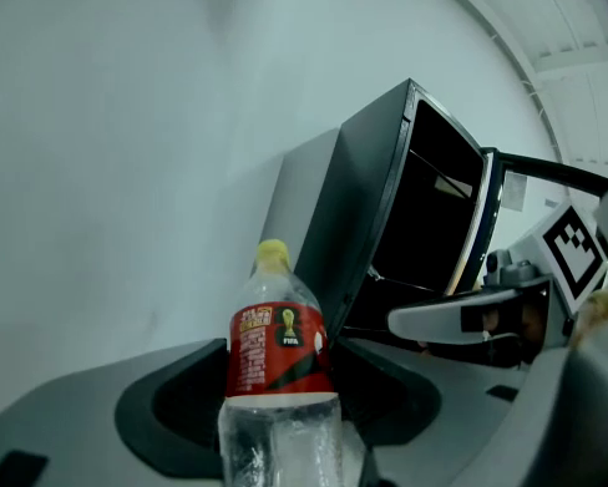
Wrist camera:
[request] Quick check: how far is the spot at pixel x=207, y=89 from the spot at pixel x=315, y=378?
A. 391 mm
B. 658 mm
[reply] B
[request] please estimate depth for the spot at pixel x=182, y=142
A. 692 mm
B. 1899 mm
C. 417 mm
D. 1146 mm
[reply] C
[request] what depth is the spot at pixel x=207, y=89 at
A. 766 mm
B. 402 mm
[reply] B
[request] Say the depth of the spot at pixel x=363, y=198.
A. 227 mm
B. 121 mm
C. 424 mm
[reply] C
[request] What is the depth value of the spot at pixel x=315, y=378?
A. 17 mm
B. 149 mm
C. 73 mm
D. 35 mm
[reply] C
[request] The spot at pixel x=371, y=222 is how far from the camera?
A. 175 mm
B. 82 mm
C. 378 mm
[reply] C
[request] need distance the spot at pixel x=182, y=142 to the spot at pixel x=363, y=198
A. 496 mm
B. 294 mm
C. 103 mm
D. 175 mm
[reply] A
